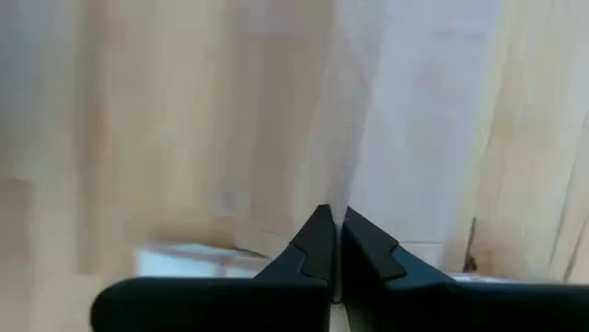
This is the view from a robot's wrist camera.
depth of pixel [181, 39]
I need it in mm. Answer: 166 mm
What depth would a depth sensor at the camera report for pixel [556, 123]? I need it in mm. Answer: 153 mm
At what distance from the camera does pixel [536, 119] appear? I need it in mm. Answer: 154 mm
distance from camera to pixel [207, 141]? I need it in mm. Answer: 172 mm
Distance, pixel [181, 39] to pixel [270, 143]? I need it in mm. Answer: 77 mm
